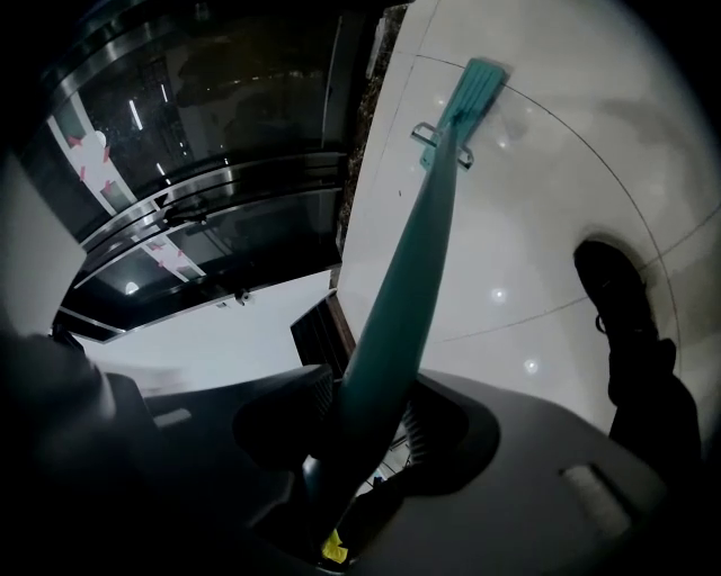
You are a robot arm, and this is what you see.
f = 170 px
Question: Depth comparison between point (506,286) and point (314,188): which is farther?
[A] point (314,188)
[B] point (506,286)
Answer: [A] point (314,188)

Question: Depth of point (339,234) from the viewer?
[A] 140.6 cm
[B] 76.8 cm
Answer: [A] 140.6 cm

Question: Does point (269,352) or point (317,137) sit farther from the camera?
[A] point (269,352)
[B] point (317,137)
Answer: [A] point (269,352)

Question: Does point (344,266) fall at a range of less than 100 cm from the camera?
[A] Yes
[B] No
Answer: [B] No

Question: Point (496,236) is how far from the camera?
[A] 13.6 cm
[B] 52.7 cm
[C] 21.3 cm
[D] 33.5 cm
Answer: [D] 33.5 cm

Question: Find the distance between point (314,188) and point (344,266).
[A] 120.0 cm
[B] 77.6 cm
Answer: [B] 77.6 cm

